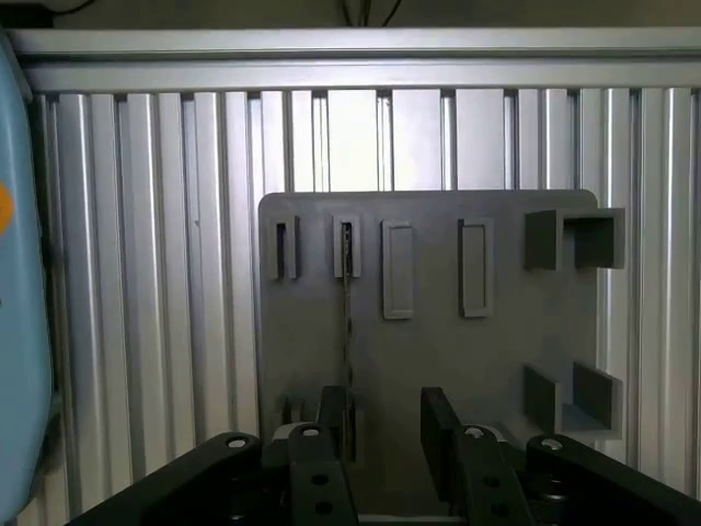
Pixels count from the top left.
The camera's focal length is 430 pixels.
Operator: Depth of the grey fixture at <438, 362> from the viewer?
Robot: The depth is 26.3 cm.
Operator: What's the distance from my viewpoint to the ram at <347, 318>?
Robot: Its depth is about 25.8 cm.
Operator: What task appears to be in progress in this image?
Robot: A gripper appears to be inserting a thin part into a slotted holder or removing it.
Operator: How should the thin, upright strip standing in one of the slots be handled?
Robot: Gently, without bending it.
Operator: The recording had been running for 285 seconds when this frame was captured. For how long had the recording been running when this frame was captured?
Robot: The recording had been running for 285 seconds.
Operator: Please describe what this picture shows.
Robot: A black two-fingered gripper is positioned over a grey plate with raised slots and brackets, which rests on a ribbed metal surface beside a light-blue object.
